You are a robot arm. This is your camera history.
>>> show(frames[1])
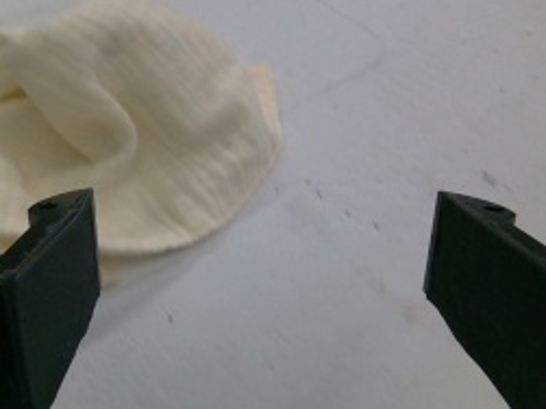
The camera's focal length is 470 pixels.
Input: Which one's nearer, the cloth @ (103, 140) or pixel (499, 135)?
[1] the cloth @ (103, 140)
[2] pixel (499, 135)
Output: [1]
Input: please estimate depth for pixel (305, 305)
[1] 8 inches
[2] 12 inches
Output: [1]
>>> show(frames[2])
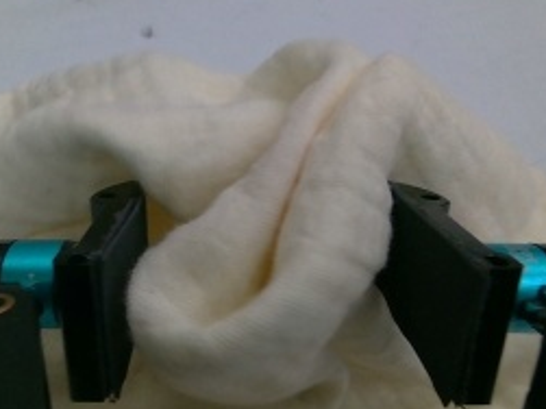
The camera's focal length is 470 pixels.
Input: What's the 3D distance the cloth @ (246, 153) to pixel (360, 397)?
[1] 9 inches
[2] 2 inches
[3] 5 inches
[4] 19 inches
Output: [2]
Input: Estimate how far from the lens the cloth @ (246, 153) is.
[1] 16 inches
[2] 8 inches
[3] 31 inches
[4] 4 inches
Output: [4]
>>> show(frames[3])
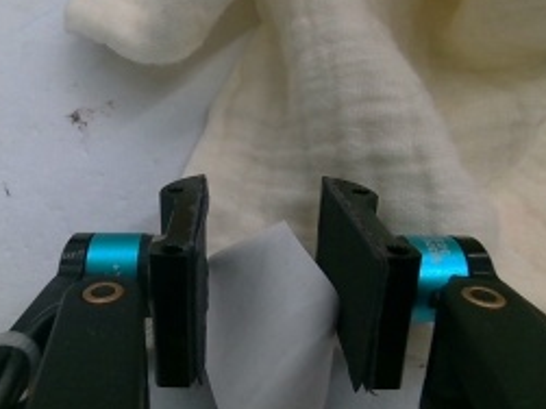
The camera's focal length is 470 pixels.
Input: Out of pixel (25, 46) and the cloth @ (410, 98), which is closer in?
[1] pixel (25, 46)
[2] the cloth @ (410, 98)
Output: [2]
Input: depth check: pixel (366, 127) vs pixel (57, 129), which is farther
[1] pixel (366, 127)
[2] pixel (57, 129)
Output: [2]
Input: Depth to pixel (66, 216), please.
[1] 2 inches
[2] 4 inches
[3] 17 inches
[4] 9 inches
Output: [2]
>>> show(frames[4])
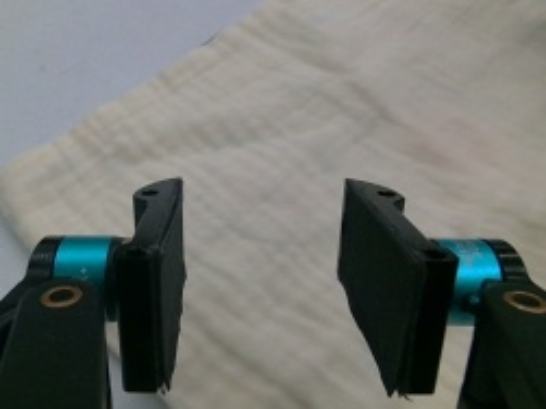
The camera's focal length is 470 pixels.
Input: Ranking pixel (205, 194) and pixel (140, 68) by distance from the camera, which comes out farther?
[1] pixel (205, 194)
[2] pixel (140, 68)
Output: [2]
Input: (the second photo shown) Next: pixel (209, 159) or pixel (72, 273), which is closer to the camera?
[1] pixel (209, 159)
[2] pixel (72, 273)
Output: [2]
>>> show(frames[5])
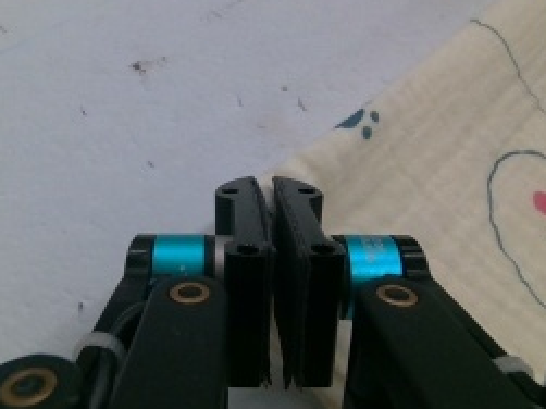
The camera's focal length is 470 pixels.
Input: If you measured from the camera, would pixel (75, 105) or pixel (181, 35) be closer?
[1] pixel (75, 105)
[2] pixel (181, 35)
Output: [1]
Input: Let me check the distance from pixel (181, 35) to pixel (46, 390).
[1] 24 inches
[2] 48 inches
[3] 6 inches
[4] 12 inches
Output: [3]
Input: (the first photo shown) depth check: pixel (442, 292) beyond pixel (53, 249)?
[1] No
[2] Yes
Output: [2]
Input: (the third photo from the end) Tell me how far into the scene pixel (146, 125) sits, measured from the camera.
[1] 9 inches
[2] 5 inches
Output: [2]
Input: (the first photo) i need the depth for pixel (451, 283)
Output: 4 inches
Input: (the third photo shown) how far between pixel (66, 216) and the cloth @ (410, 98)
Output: 3 inches
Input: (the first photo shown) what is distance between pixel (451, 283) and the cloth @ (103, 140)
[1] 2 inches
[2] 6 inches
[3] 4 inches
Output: [2]
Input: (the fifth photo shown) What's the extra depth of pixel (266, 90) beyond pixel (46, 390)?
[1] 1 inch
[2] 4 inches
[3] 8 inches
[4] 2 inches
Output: [2]
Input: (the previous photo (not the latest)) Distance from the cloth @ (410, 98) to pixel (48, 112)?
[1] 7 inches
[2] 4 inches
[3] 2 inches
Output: [1]
